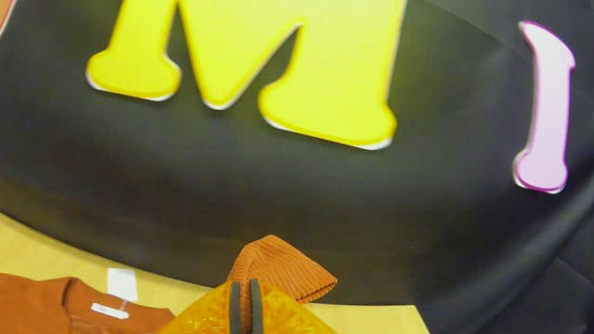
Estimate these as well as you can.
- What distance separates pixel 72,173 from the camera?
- Roughly 31.8 cm.
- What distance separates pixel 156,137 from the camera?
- Roughly 30.8 cm.
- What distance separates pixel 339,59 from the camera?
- Roughly 30.1 cm.
